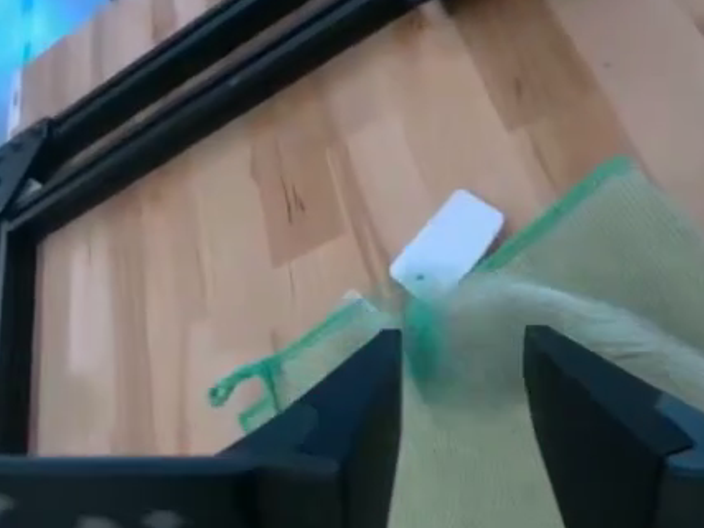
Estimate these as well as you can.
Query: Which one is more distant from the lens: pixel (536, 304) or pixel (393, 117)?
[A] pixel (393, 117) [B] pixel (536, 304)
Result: A
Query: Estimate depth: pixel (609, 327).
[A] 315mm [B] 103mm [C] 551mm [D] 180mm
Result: D
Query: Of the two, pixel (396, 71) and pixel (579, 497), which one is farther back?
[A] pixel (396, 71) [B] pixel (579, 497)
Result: A
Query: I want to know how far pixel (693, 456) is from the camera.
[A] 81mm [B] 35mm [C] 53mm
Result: C
